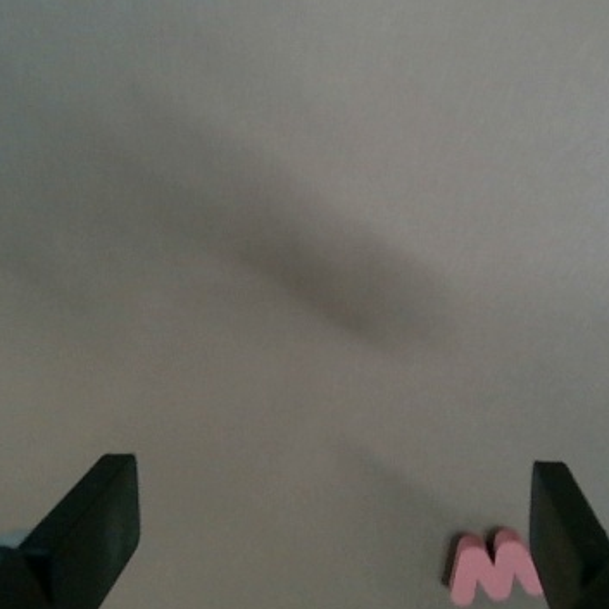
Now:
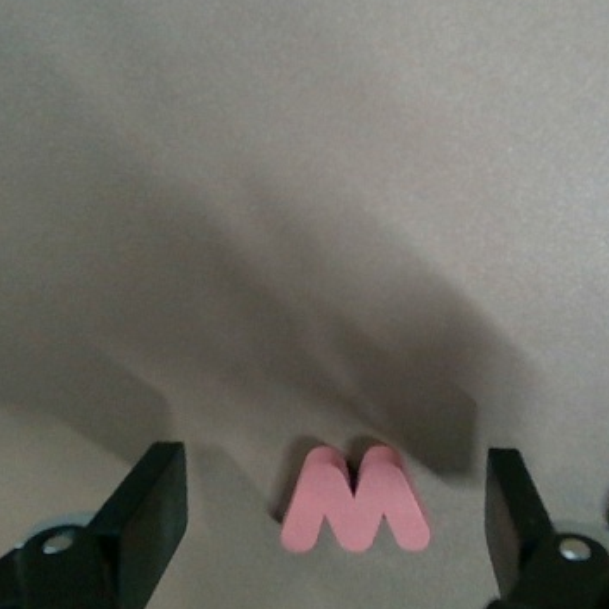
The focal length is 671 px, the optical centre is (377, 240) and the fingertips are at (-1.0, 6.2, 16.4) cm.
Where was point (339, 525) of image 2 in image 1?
[487, 585]
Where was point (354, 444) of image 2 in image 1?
[488, 532]
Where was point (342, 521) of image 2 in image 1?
[489, 582]
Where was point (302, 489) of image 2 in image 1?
[461, 563]
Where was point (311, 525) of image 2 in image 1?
[469, 586]
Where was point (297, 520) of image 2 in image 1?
[460, 583]
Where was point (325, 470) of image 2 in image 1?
[474, 550]
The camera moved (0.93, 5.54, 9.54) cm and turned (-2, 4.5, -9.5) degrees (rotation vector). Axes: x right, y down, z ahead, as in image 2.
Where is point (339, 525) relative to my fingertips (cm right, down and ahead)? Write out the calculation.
Same point in image 1: (487, 585)
Lens distortion: small
With the camera's turn undone = (487, 585) rotated by (2, -4.5, 9.5) degrees = (377, 563)
Disparity in x = 377 - 339 = 38 px
Pixels from centre = 377 - 377 = 0 px
Depth = (focal length · move right - pixels from centre · move ahead) / disparity = (671 · 0.93 - 0 · 9.54) / 38 = (624.03 - 0) / 38 = 624.03 / 38 = 16.4 cm
Right of the camera = (x - centre x) · depth / focal length = (339 - 377) · 16.4 / 671 = -0.9 cm
Down from the camera = (y - centre y) · depth / focal length = (525 - 240) · 16.4 / 671 = 7.0 cm
Offset = (right, down, depth) - fingertips = (-0.9, 7.0, 16.4) - (-1.0, 6.2, 16.4) = (0.1, 0.8, 0.0) cm
Would closing now pinch that exact spot? yes
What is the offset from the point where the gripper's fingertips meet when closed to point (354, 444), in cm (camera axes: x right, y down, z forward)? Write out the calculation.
Same point in image 1: (488, 532)
Lens distortion: small
With the camera's turn undone = (488, 532) rotated by (2, -4.5, 9.5) degrees = (387, 512)
Disparity in y = 512 - 444 = 68 px
Pixels from centre = 512 - 240 = 272 px
Depth = (focal length · move down - pixels from centre · move ahead) / disparity = (671 · 5.54 - 272 · 9.54) / 68 = (3717.34 - 2594.88) / 68 = 1122.46 / 68 = 16.5 cm
Right of the camera = (x - centre x) · depth / focal length = (354 - 377) · 16.5 / 671 = -0.6 cm
Down from the camera = (y - centre y) · depth / focal length = (444 - 240) · 16.5 / 671 = 5.0 cm
Offset = (right, down, depth) - fingertips = (-0.6, 5.0, 16.5) - (-1.0, 6.2, 16.4) = (0.4, -1.2, 0.1) cm
Would closing now pinch that exact spot? maybe
